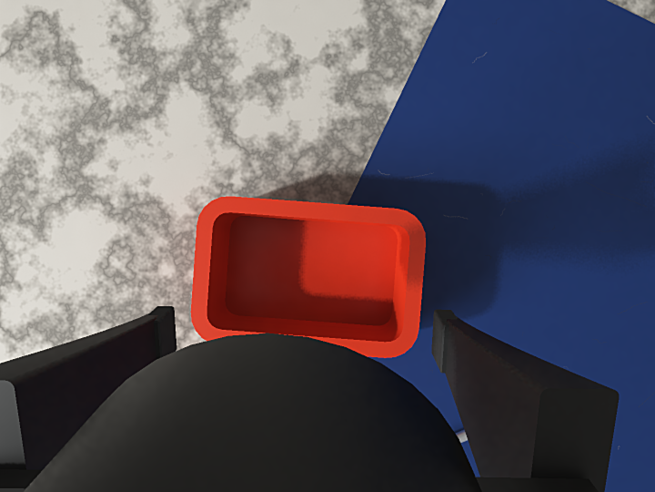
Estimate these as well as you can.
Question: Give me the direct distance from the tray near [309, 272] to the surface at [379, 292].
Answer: 4.2 cm.

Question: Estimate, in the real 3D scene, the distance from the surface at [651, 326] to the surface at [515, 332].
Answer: 7.9 cm.

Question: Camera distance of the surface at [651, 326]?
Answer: 27.1 cm.

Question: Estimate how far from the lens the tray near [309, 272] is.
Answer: 26.8 cm.

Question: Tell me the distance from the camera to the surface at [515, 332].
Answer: 27.1 cm.

